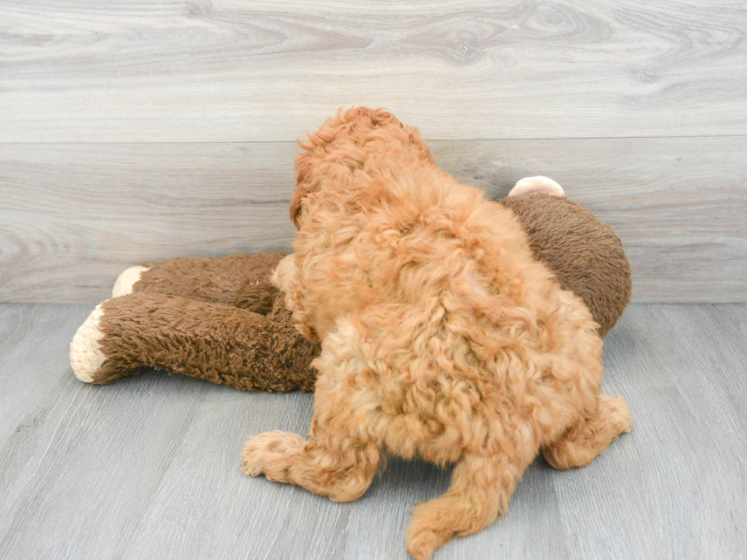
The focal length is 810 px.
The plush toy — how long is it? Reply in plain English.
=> Lengthwise, the plush toy comes in at around 46.0 centimetres.
